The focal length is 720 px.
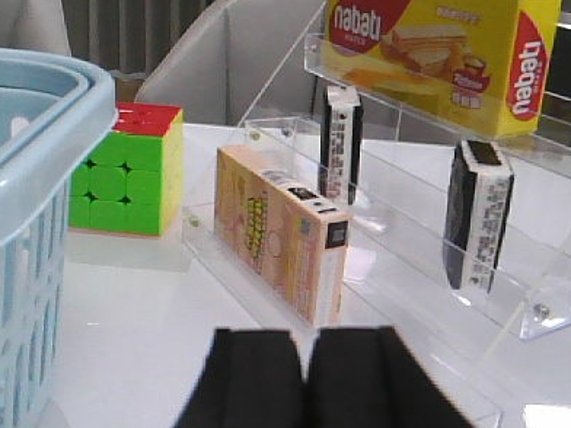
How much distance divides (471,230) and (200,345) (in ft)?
0.634

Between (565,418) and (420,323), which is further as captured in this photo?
(420,323)

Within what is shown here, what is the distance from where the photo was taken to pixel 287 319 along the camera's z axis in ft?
1.655

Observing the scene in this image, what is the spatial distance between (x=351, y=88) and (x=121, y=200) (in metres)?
0.214

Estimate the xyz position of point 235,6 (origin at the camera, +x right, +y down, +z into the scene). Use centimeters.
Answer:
(-7.4, -30.7, 105.3)

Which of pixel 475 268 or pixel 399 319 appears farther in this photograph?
pixel 399 319

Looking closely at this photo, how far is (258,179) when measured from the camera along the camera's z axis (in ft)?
1.705

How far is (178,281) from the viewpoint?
0.544 m

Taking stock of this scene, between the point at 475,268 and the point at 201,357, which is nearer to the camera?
the point at 475,268

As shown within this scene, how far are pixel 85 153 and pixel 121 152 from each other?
28.3cm

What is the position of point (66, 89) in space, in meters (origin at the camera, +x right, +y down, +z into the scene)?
(-0.110, -0.063, 0.362)

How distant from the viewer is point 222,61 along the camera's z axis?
1047 millimetres

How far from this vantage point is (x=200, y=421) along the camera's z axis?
0.090 m

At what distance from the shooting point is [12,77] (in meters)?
0.372

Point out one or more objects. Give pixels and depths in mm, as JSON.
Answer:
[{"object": "yellow nabati box", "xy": [434, 37], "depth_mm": 464}, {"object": "colour cube", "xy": [128, 166], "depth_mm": 580}, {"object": "orange carton", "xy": [276, 229], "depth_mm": 505}]

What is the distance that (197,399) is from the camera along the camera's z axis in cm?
9.5

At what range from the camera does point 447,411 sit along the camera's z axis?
9.1 centimetres

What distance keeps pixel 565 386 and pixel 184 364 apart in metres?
0.243
